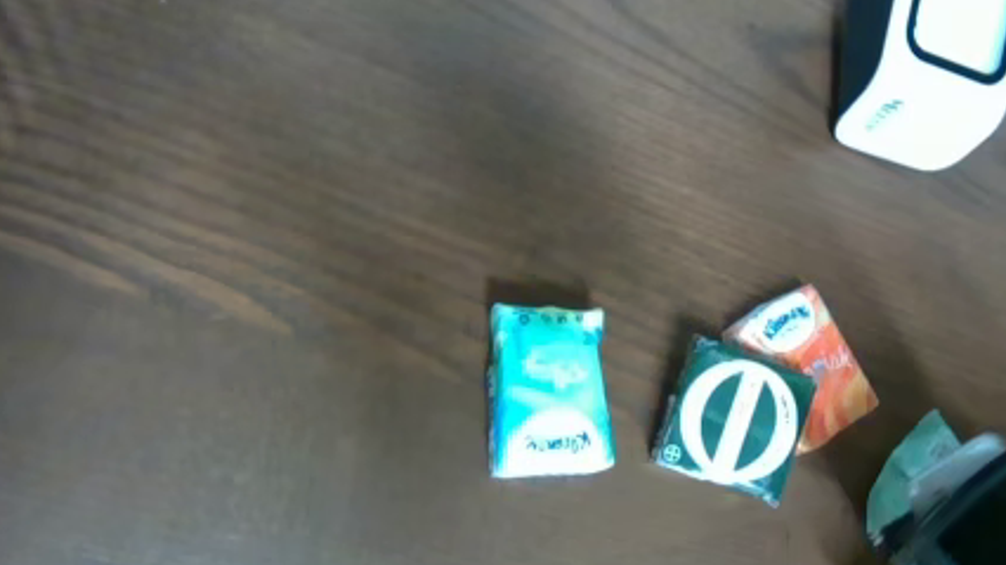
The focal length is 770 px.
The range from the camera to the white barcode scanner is 16.3 inches.
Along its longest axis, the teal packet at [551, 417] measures 2.9 inches.
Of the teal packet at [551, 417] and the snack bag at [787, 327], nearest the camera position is the teal packet.
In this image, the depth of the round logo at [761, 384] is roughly 14.2 inches.
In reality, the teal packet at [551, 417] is 1.9 inches wide.
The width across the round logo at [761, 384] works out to 2.2 inches.
